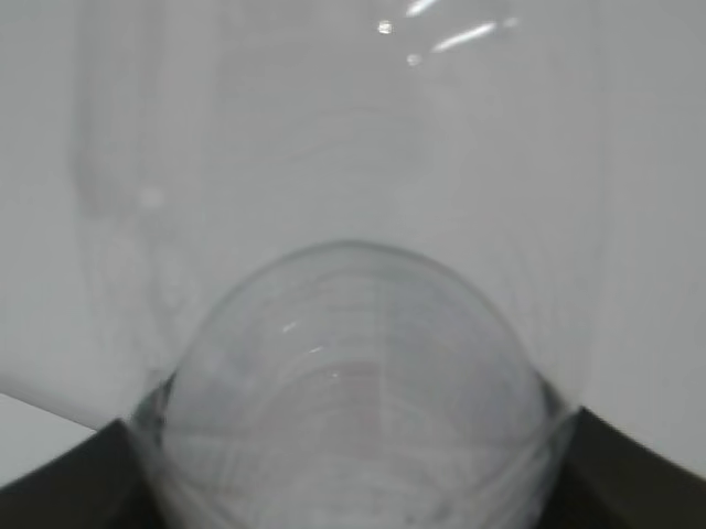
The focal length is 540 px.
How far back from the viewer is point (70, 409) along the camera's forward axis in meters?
0.48

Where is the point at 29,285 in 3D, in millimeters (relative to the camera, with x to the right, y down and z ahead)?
(-267, 34, 447)

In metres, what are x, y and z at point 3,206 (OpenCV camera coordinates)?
(-0.272, -0.029, 0.422)

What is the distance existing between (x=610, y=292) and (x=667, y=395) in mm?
67

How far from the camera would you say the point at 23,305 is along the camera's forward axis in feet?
1.50

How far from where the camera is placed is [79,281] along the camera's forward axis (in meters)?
0.42

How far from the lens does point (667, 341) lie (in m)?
0.30

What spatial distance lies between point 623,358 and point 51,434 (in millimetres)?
440

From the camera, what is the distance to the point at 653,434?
0.32 m

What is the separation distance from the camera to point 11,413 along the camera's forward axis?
0.47 m

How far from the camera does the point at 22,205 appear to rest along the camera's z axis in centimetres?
41.6

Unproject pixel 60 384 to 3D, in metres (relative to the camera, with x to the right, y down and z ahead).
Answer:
(-0.257, 0.122, 0.476)

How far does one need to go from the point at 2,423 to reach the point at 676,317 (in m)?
0.51

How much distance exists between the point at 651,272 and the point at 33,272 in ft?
1.46

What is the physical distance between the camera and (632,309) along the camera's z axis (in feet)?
1.01

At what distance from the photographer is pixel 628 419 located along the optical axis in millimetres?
323

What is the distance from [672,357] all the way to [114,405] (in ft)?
1.38
